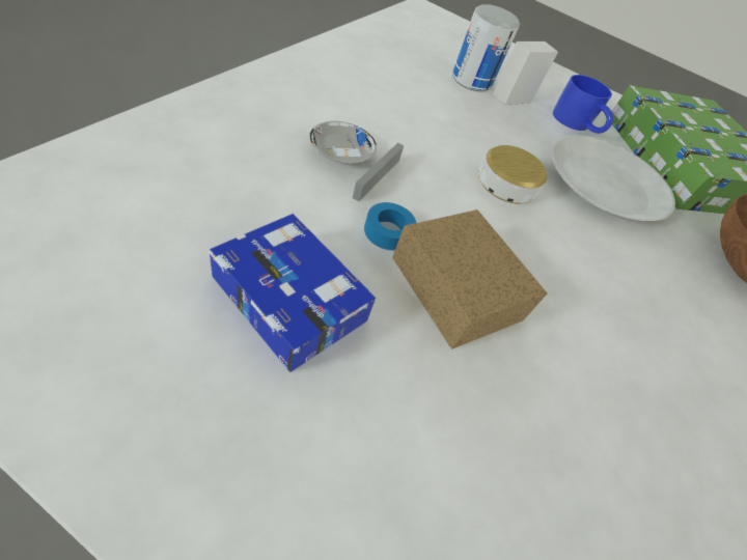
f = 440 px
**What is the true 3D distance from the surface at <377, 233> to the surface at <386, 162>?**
Roughly 11.6 centimeters

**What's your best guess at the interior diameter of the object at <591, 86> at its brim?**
Roughly 6.8 centimeters

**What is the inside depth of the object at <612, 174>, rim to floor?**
Roughly 1.6 centimeters

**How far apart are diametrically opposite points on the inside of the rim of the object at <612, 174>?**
Roughly 18.2 centimeters

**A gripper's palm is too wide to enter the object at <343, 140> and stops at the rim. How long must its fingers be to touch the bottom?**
Roughly 1.0 centimeters

